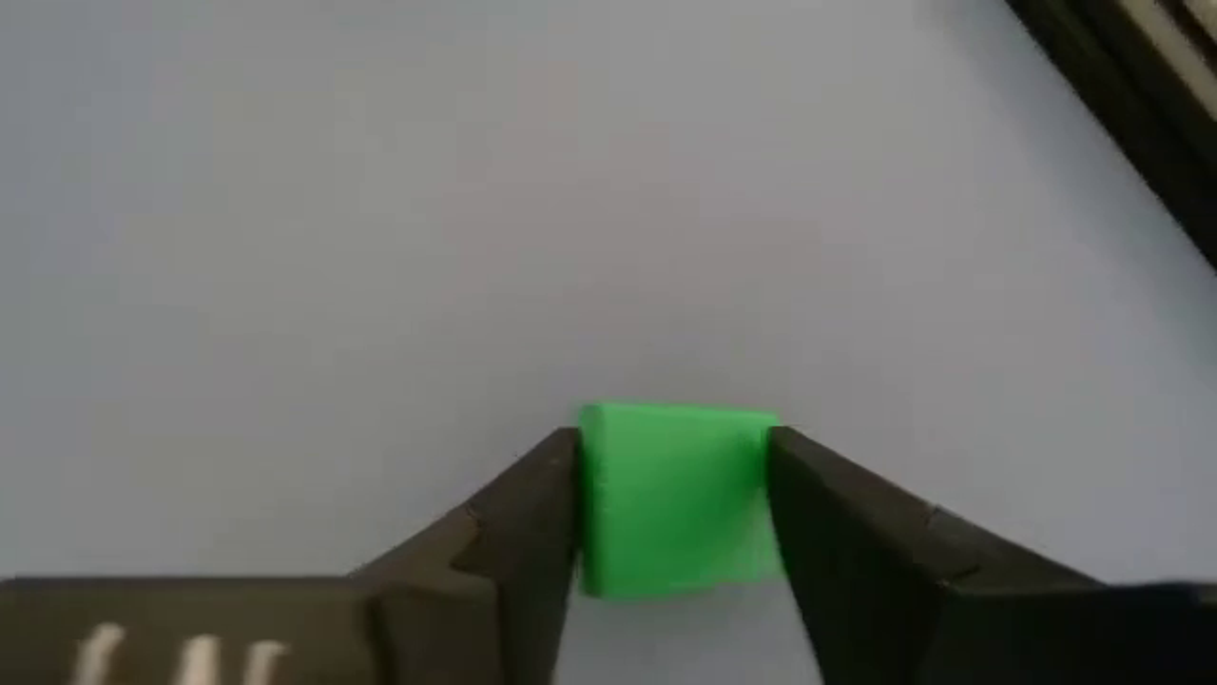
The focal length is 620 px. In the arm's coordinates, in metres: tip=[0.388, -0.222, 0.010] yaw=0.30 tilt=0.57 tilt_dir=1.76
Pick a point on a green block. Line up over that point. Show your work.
Green block: at (677, 497)
Spot straight below the gripper: (669, 450)
Gap right in the picture ≈ 0.000 m
Gap up in the picture ≈ -0.008 m
Picture right, in the arm's axes = (cos(yaw), sin(yaw)) = (cos(0.30), sin(0.30)) = (0.955, 0.296)
Picture up, in the arm's axes = (-sin(yaw), cos(yaw)) = (-0.296, 0.955)
Move = gap right * picture right + gap up * picture up = 0.000 * (0.955, 0.296) + (-0.008) * (-0.296, 0.955) = (0.002, -0.008) m
Goal = tip + move = (0.388, -0.222) + (0.002, -0.008) = (0.390, -0.230) m
Length of the move = sqrt(0.002^2 + (-0.008)^2) = 0.008 m
Lined up already (within 0.02 m)? 0.008 < 0.02, so yes
